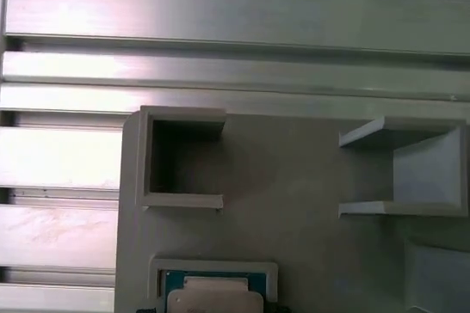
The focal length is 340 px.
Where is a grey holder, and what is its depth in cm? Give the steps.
Pixel: (429, 148)
Endpoints: (403, 119), (403, 214)
Size in pixels = 214 - 119 = 95 px
True size ≈ 3.8 cm
Depth = focal length · true size / size in pixels = 340 · 3.8 / 95 = 13.6 cm
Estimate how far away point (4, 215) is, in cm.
17.3
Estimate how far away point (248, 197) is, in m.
0.168
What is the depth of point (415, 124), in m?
0.133
